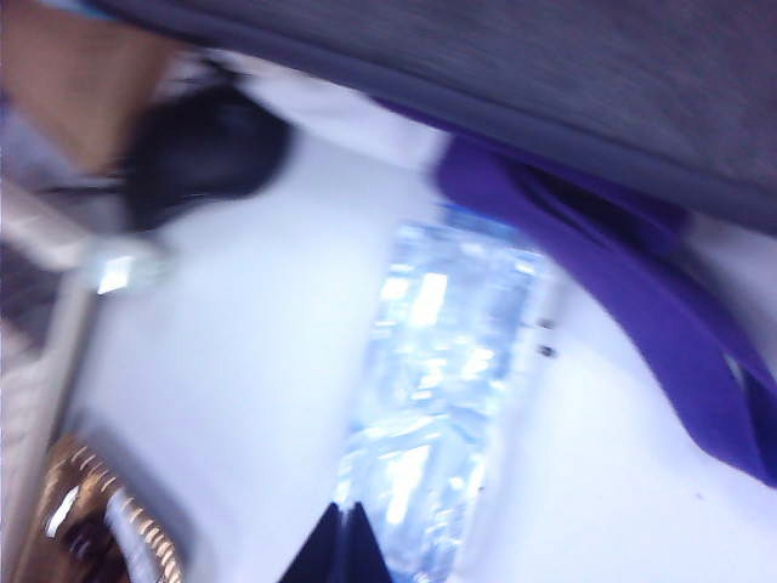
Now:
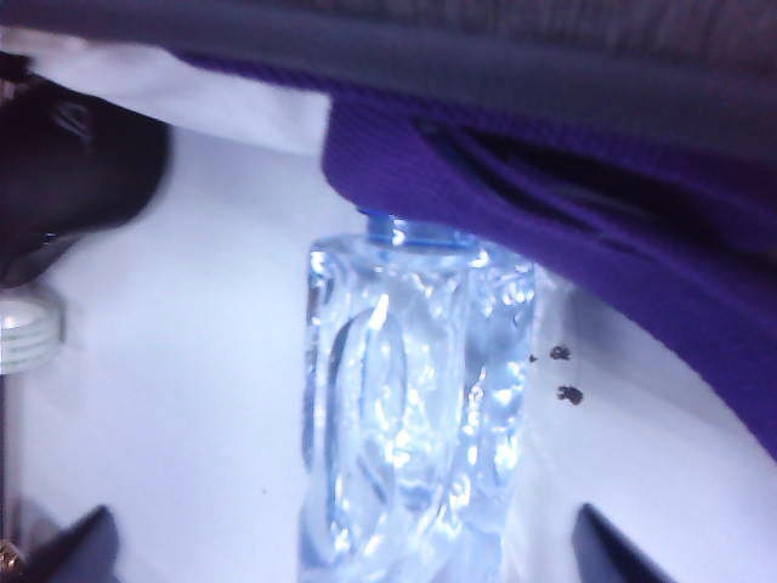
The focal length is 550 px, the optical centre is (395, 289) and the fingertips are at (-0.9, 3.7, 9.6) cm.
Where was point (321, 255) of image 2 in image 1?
[411, 228]
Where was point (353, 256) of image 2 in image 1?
[437, 233]
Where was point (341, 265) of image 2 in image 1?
[428, 237]
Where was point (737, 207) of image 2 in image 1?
[656, 223]
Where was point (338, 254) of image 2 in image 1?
[423, 229]
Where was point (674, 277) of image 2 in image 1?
[620, 262]
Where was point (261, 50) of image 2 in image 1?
[436, 109]
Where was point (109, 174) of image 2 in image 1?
[248, 158]
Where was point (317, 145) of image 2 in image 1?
[418, 163]
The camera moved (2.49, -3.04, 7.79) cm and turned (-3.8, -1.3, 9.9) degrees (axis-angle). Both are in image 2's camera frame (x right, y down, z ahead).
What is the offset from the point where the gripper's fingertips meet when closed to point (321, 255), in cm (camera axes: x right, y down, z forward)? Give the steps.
Match in image 1: (411, 228)
Lens distortion: small
With the camera's turn undone = (411, 228) rotated by (3.8, 1.3, -9.9) degrees = (410, 188)
Parallax in x = 410 - 321 = 89 px
Pixels from centre = 410 - 395 = 15 px
Depth = (focal length * move right - pixels from centre * move ahead) / parallax = (550 * 2.49 - 15 * 7.79) / 89 = (1369.5 - 116.85) / 89 = 1252.65 / 89 = 14.1 cm
Right of the camera = (x - centre x) * depth / focal length = (321 - 395) * 14.1 / 550 = -1.9 cm
Down from the camera = (y - centre y) * depth / focal length = (255 - 289) * 14.1 / 550 = -0.9 cm
From the fingertips = (right, down, depth) - fingertips = (-1.9, -0.9, 14.1) - (-0.9, 3.7, 9.6) = (-1.0, -4.6, 4.5) cm
If I closed now, would that point be between the fingertips? no
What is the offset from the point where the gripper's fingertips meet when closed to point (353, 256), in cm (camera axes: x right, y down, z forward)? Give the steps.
Match in image 1: (437, 233)
Lens distortion: small
With the camera's turn undone = (437, 233) rotated by (3.8, 1.3, -9.9) degrees = (436, 188)
Parallax in x = 436 - 353 = 83 px
Pixels from centre = 436 - 395 = 41 px
Depth = (focal length * move right - pixels from centre * move ahead) / parallax = (550 * 2.49 - 41 * 7.79) / 83 = (1369.5 - 319.39) / 83 = 1050.11 / 83 = 12.7 cm
Right of the camera = (x - centre x) * depth / focal length = (353 - 395) * 12.7 / 550 = -1.0 cm
Down from the camera = (y - centre y) * depth / focal length = (256 - 289) * 12.7 / 550 = -0.8 cm
From the fingertips = (right, down, depth) - fingertips = (-1.0, -0.8, 12.7) - (-0.9, 3.7, 9.6) = (-0.1, -4.5, 3.1) cm
If I closed now, would that point be between the fingertips? no
